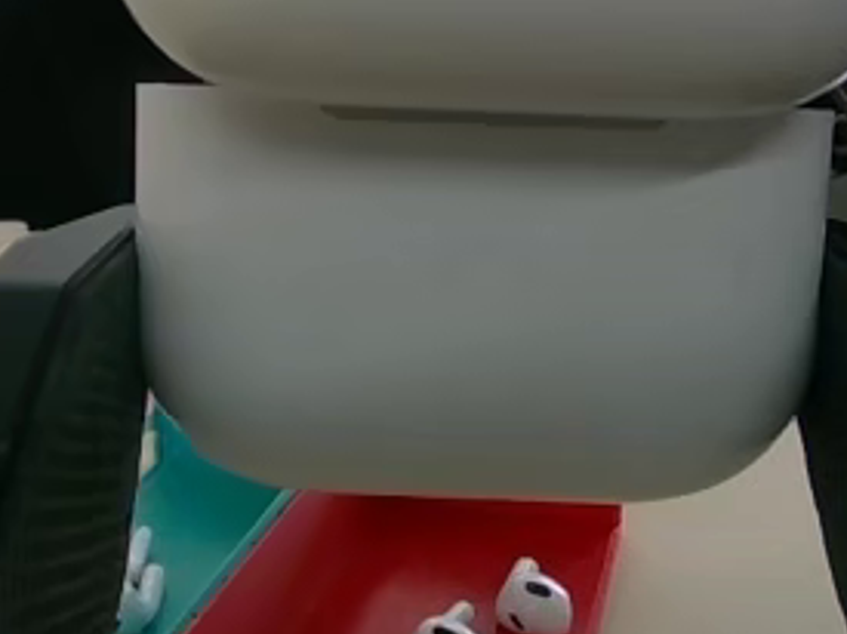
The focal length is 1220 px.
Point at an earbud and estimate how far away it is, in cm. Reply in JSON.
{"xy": [534, 607], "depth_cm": 30.0}
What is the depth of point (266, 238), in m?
0.085
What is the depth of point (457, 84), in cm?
7.8
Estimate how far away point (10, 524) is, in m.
0.064
